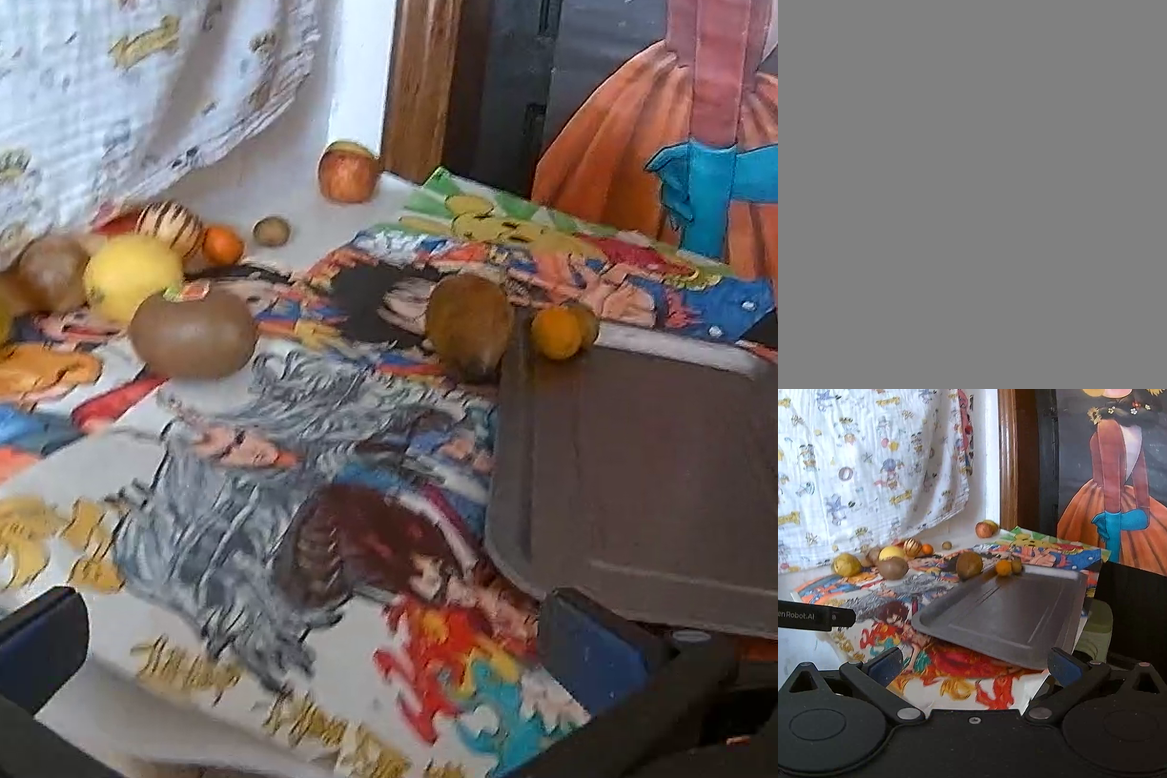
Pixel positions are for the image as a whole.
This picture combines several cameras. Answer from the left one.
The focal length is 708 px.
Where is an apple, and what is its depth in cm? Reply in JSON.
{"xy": [346, 172], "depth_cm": 69.7}
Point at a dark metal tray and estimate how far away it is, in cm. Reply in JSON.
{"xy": [678, 505], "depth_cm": 29.5}
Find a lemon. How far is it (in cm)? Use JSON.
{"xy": [129, 276], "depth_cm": 37.5}
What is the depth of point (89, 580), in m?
0.201
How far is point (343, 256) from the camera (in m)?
0.542
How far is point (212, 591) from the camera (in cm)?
21.0
